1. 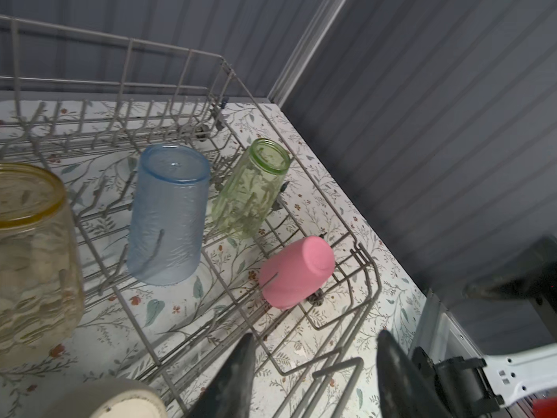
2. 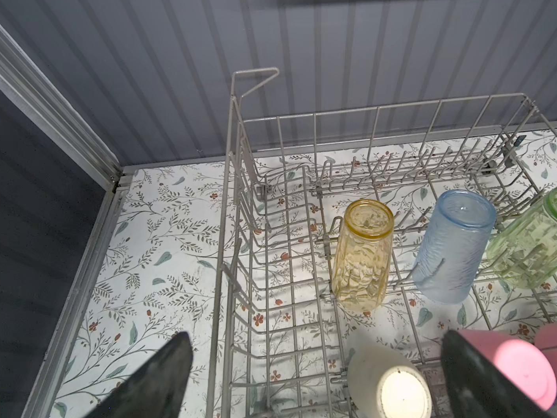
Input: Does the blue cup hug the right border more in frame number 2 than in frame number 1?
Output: yes
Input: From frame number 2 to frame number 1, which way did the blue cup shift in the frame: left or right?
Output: left
